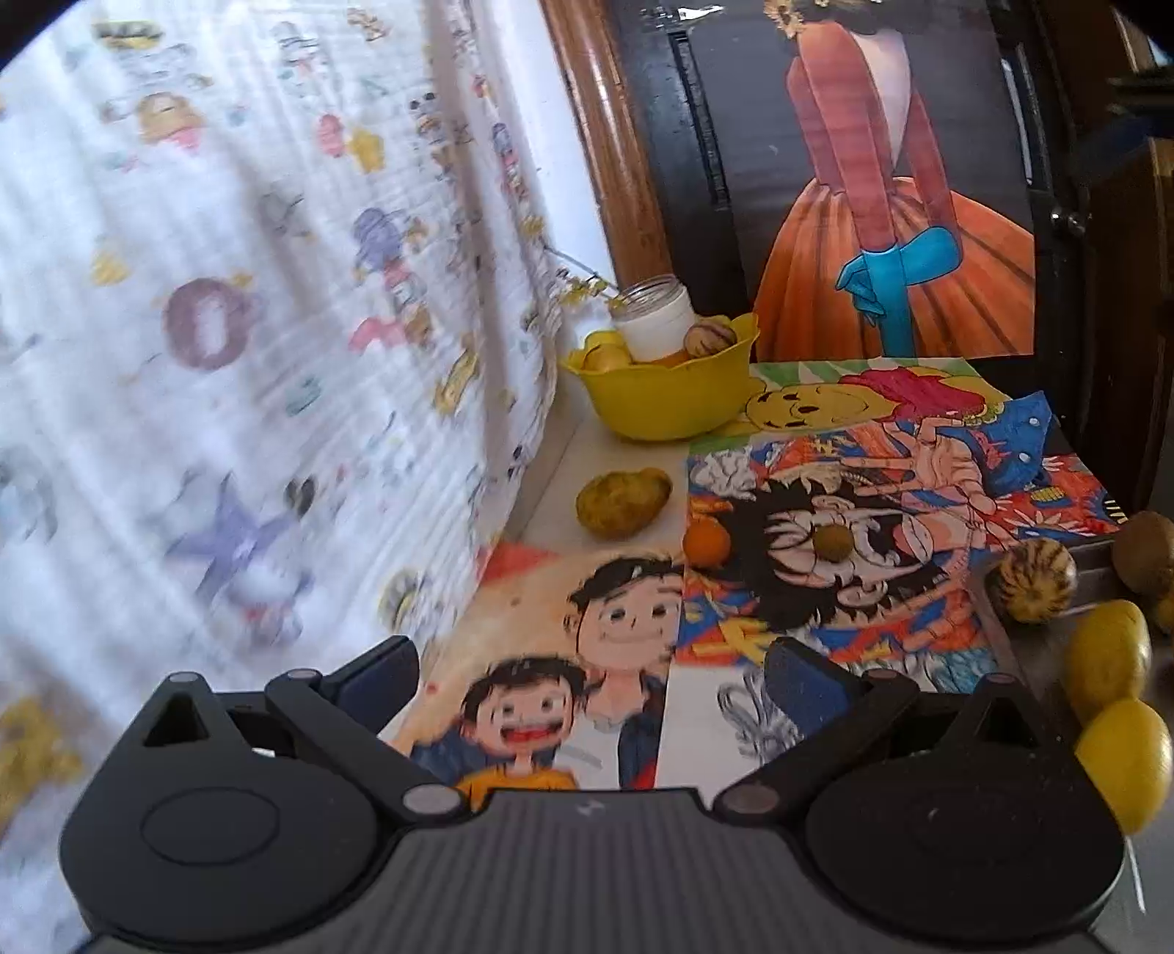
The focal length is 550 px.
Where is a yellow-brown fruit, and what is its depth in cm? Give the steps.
Location: (624, 503)
Edges: (575, 510), (668, 500)
Apparent span = sqrt((668 - 575)**2 + (510 - 500)**2) = 94 px
Real span ~ 7.3 cm
Depth = focal length * real span / apparent span = 550 * 7.3 / 94 = 42.7 cm
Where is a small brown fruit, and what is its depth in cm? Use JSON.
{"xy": [833, 541], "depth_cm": 33.9}
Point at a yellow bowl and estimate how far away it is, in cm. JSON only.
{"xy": [660, 400], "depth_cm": 51.1}
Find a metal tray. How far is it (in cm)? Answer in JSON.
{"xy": [1023, 652], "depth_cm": 22.6}
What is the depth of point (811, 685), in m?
0.106
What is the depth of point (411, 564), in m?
0.252
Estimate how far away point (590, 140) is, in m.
0.559
